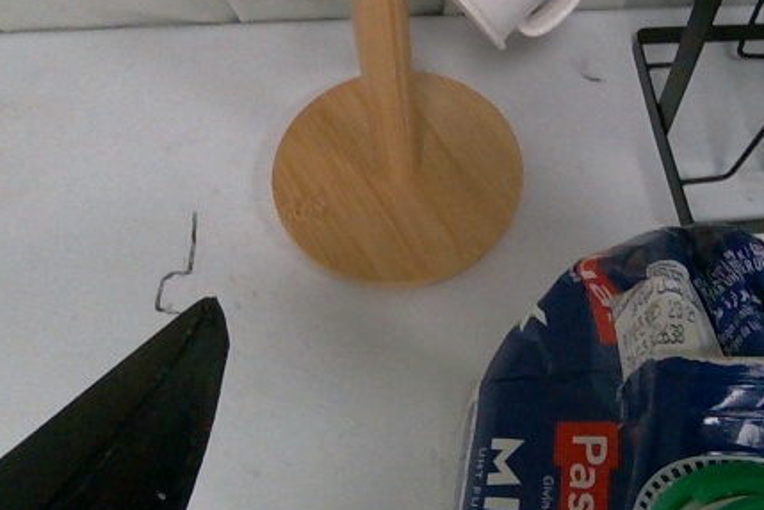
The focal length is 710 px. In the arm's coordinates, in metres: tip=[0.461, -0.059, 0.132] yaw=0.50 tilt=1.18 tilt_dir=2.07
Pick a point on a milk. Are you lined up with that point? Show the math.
Milk: pixel (652, 434)
Spot straight below the gripper: (466, 480)
Gap right in the picture ~ 0.024 m
Gap up in the picture ~ -0.013 m (as if seen from straight overhead; perspective puts the point's pixel above the landing spot)
Picture right, in the arm's axes = (cos(yaw), sin(yaw)) = (cos(0.50), sin(0.50)) = (0.878, 0.479)
Picture up, in the arm's axes = (-sin(yaw), cos(yaw)) = (-0.479, 0.878)
Move = gap right * picture right + gap up * picture up = 0.024 * (0.878, 0.479) + (-0.013) * (-0.479, 0.878) = (0.027, 0.000) m
New position = tip + move = (0.461, -0.059) + (0.027, 0.000) = (0.488, -0.059) m
Distance to move = sqrt(0.027**2 + 0.000**2) = 0.027 m
Lined up (within 0.02 m)? 0.027 >= 0.02, so no
